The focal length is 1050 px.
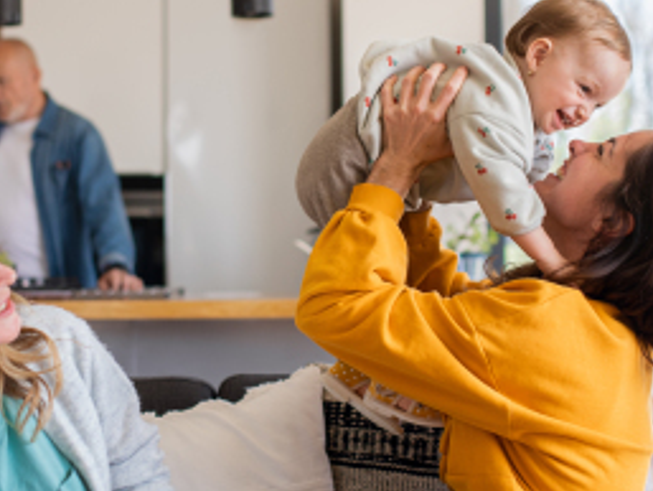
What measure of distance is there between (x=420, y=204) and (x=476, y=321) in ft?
1.01

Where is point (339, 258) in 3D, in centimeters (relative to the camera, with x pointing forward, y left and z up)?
(135, -2, -2)

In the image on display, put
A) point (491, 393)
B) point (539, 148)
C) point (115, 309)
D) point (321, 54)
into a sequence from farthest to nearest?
point (321, 54), point (115, 309), point (539, 148), point (491, 393)

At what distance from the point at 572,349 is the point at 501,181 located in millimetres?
231

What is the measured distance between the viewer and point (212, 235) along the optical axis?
14.8 feet

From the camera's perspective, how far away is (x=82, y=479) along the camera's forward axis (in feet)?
4.58

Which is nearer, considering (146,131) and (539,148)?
(539,148)

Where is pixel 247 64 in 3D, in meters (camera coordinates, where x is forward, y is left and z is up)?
(4.47, 0.34, 0.78)

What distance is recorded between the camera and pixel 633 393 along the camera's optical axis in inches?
54.4

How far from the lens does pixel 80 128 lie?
3.73 metres

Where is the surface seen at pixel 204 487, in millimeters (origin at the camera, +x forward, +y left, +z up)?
(1731, 203, -399)

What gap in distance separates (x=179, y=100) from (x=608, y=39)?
298cm

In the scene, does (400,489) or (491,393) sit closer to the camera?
(491,393)

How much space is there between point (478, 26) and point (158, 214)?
1664mm

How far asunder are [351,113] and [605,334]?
18.2 inches

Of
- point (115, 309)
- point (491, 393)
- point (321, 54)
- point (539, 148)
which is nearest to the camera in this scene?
point (491, 393)

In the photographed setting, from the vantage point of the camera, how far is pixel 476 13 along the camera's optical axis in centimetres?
372

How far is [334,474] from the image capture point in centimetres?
179

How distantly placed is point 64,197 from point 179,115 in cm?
88

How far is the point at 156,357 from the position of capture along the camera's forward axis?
2.90m

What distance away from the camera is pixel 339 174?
150 cm

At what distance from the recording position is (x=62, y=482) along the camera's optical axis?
1376 mm
